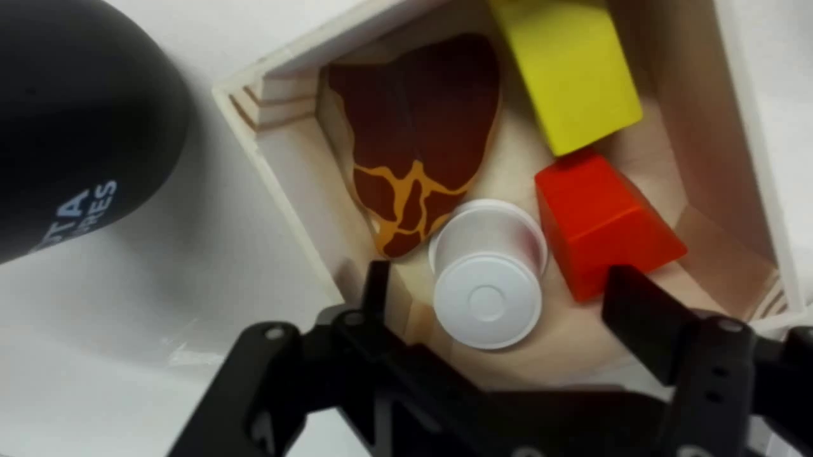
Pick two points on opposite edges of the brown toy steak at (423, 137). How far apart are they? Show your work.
True span ~ 6.3 cm
Endpoints: (404, 55), (443, 221)
Span in the image = sqrt((443 - 404)**2 + (221 - 55)**2) = 171 px
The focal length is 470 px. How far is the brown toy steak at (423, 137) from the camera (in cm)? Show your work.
Depth = focal length * true span / span in the image = 470 * 6.3 / 171 = 17.3 cm
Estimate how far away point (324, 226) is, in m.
0.166
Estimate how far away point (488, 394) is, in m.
0.088
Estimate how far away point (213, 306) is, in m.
0.237
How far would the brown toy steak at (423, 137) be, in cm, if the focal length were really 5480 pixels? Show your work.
Depth = focal length * true span / span in the image = 5480 * 6.3 / 171 = 201.9 cm
